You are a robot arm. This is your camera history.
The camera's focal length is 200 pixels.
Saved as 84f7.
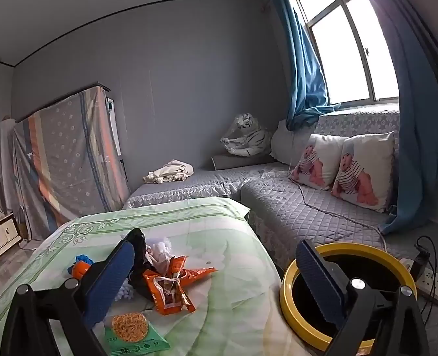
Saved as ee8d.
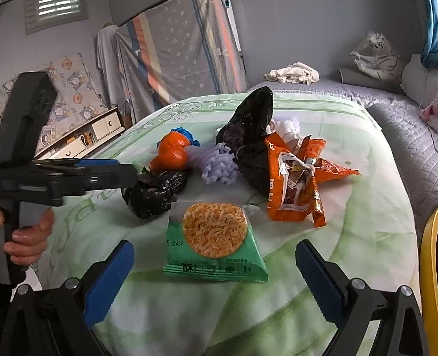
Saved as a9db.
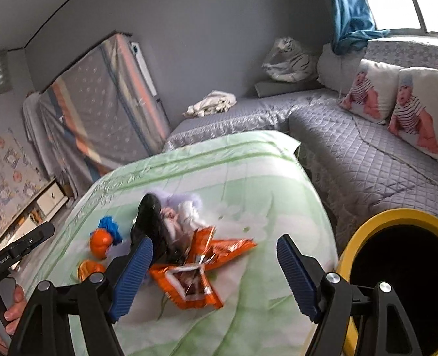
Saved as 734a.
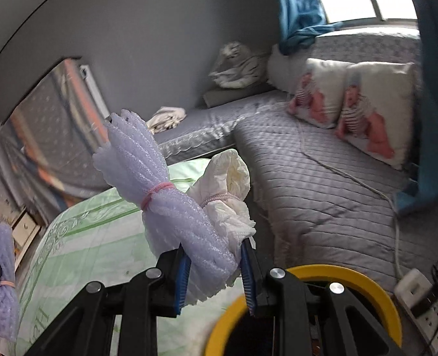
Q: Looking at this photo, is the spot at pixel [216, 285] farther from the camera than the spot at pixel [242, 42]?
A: No
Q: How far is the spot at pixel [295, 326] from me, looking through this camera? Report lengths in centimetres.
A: 4.5 cm
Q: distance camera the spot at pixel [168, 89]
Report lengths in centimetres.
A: 202.8 cm
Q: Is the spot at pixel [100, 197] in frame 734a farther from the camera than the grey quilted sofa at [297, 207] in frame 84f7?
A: No
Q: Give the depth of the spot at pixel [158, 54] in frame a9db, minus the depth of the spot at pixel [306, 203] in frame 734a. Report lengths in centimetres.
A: 142.6 cm
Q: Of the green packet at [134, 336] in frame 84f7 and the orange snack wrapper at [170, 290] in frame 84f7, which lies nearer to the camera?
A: The green packet
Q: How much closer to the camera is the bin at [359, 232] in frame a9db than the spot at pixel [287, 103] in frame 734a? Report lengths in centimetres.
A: 108.8 cm
